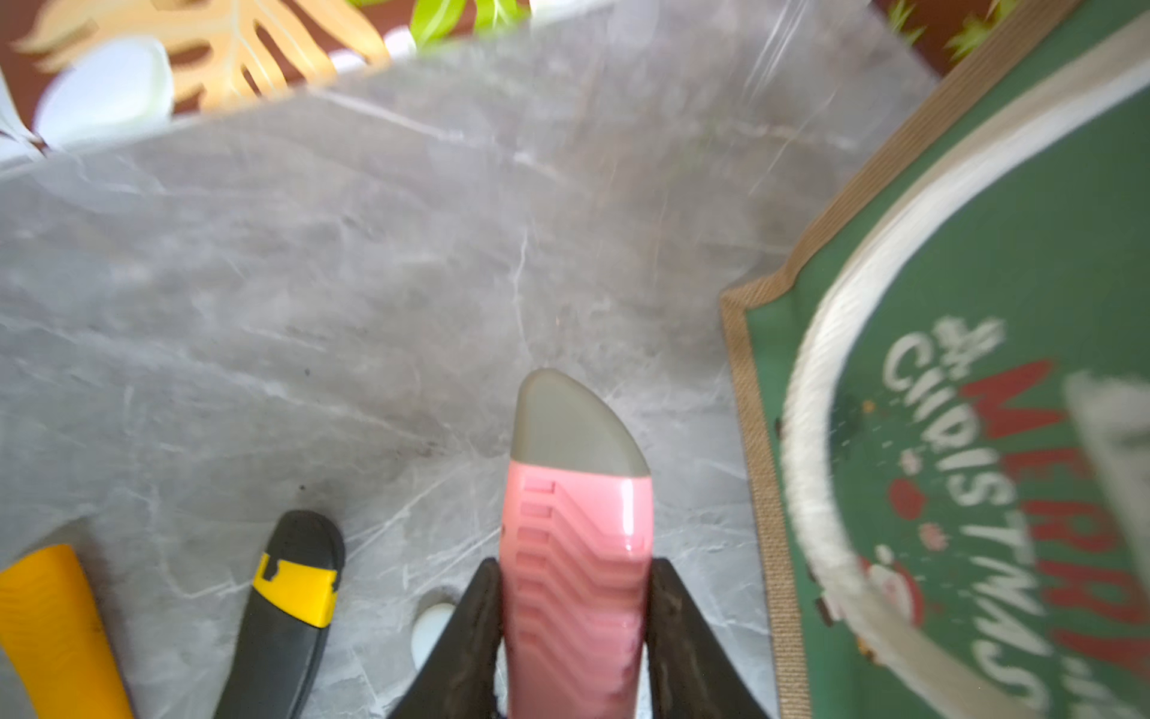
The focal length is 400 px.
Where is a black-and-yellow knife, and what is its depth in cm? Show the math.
Location: (281, 640)
Edge pixels: (245, 609), (327, 633)
Apparent span = √((327 − 245)² + (633 − 609)²) = 85 px
Real span ≈ 4.0 cm
Distance = focal length × real span / apparent span = 400 × 4.0 / 85 = 18.8 cm
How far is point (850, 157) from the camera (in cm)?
32.2
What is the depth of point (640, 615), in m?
0.083
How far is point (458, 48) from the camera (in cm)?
33.1
